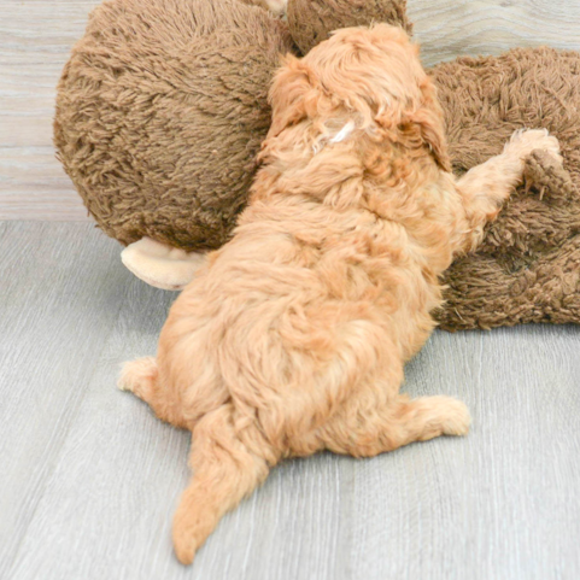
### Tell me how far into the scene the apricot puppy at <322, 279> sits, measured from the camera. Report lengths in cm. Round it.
68 centimetres

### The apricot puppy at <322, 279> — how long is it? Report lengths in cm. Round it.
34 centimetres

